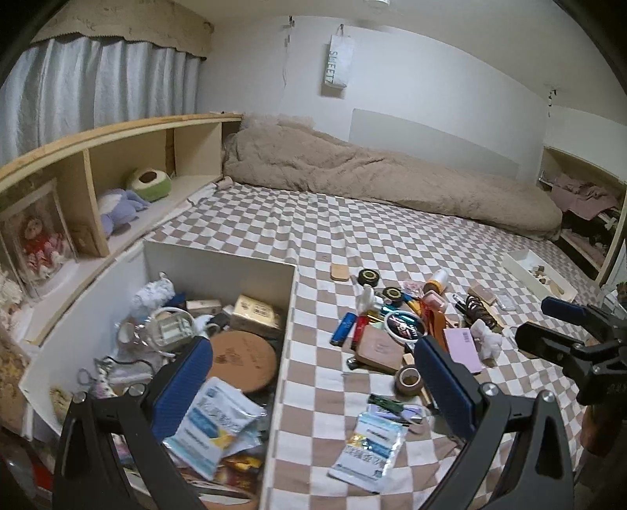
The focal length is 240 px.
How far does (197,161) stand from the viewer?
36.37 inches

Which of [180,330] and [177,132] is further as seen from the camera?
[177,132]

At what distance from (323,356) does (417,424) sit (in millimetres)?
176

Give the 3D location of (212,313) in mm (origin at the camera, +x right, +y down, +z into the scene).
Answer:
(-156, 71, 356)

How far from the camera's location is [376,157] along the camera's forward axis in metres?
1.016

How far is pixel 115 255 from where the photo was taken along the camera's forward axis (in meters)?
0.422

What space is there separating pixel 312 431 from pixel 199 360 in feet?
0.728

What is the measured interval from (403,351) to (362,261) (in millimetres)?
290

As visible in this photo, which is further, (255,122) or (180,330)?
(255,122)

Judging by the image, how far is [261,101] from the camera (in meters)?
1.044

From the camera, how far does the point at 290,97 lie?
40.60 inches

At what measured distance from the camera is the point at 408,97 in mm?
969

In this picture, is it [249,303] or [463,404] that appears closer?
[463,404]

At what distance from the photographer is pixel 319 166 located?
0.965 meters

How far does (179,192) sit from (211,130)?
1.073 ft

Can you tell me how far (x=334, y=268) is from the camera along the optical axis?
1.822 ft

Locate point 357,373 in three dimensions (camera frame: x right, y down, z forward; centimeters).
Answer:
(7.0, 15.4, 32.8)

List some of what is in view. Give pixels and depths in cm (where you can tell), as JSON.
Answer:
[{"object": "beige duvet", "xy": [392, 181], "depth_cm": 97.5}, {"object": "brown-and-white checked bed cover", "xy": [392, 227], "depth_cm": 77.3}, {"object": "round brown lid", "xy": [241, 360], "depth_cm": 26.3}, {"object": "white box", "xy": [288, 314]}, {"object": "white sachet", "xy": [213, 427], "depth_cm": 17.1}]
